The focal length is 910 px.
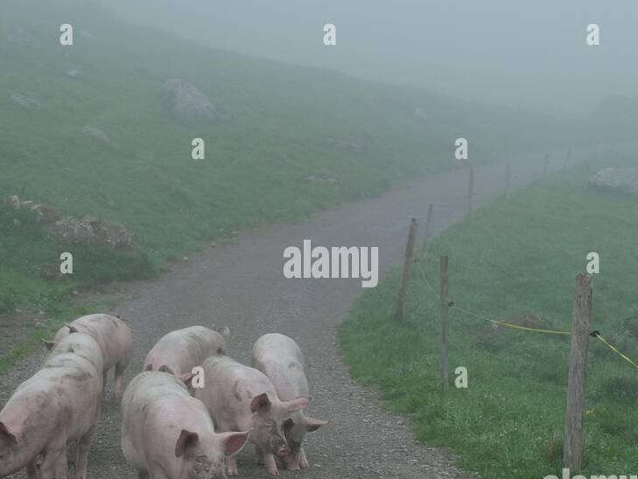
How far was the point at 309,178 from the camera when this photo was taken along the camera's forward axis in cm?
3942

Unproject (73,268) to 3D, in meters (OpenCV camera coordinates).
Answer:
(-6.07, 0.72, 22.54)

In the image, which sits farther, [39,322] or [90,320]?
[39,322]

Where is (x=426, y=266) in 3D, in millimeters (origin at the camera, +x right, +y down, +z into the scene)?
(3095, 792, 26239)

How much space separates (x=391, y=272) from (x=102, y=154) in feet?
48.1

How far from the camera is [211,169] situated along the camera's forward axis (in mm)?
37047

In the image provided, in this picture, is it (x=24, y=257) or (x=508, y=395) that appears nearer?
(x=508, y=395)

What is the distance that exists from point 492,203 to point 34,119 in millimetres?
19425

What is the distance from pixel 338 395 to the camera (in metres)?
15.6

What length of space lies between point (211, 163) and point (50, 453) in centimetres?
2832

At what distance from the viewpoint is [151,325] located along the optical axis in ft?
63.0

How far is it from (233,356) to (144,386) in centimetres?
641

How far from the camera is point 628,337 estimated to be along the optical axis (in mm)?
19236

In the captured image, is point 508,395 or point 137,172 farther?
point 137,172

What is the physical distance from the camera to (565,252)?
3022 cm

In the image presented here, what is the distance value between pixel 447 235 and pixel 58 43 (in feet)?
106

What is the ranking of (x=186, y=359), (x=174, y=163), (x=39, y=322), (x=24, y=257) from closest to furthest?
(x=186, y=359) < (x=39, y=322) < (x=24, y=257) < (x=174, y=163)

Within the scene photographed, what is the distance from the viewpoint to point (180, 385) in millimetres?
11289

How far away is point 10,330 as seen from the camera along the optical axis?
58.3ft

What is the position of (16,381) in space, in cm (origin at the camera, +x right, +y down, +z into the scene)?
(-486, 227, 1453)

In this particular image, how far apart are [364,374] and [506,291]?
9.15 meters

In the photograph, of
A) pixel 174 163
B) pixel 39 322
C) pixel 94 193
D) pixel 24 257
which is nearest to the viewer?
pixel 39 322

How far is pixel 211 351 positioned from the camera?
1425 centimetres
